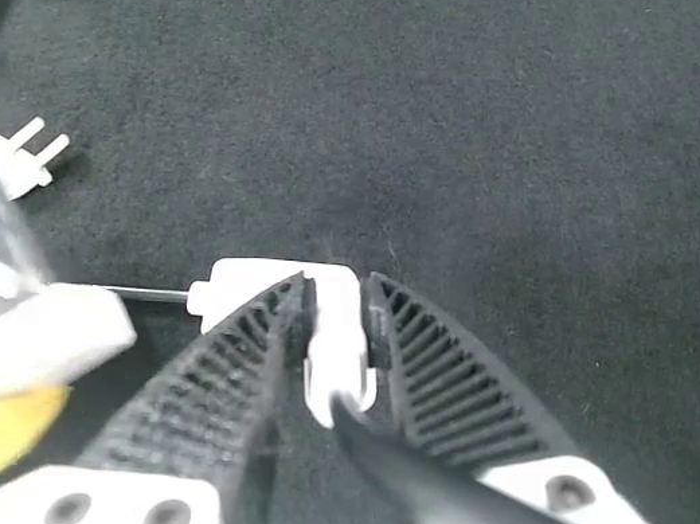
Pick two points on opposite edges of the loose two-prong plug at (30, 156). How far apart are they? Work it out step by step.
Physical span ~ 2.1 cm
Edge pixels: (19, 130), (43, 185)
Span in pixels = sqrt((43 - 19)**2 + (185 - 130)**2) = 60 px
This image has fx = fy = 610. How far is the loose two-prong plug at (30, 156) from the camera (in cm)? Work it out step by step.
Depth = focal length * physical span / span in pixels = 610 * 2.1 / 60 = 21.4 cm
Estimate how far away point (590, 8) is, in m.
0.258
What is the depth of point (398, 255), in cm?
22.1
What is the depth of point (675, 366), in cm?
20.8
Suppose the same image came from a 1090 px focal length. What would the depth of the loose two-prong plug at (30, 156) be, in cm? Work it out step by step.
Depth = focal length * physical span / span in pixels = 1090 * 2.1 / 60 = 38.1 cm
